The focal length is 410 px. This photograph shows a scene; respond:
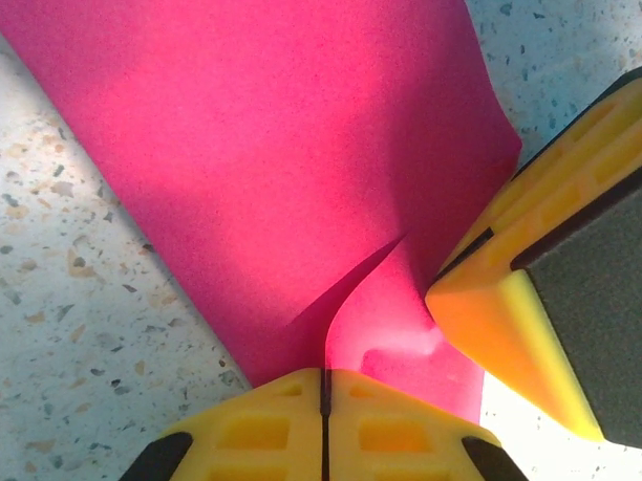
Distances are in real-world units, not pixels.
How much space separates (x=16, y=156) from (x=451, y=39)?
10.1cm

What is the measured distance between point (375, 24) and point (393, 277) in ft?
0.199

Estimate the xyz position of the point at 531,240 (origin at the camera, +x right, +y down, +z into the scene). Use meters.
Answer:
(0.035, 0.000, 0.067)

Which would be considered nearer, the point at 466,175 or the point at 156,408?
the point at 156,408

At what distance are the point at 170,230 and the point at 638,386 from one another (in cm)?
8.5

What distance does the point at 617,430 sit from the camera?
0.219ft

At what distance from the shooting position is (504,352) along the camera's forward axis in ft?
0.256

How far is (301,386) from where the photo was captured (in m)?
0.080

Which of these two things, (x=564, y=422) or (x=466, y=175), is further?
(x=466, y=175)

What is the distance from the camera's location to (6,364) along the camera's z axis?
2.91 inches

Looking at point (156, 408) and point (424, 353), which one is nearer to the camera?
point (156, 408)

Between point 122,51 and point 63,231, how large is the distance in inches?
1.42

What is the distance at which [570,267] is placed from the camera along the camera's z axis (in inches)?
2.34

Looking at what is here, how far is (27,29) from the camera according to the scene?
0.237ft

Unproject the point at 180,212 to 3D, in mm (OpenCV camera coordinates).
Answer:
(-28, -6, 82)

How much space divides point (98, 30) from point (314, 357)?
0.262ft

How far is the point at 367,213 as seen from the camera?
98 millimetres

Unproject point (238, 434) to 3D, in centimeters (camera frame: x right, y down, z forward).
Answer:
(-1.4, 3.3, 6.9)

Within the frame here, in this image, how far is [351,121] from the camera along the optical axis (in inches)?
3.75

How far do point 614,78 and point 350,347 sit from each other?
12.0cm

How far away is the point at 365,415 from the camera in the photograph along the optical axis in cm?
6.9
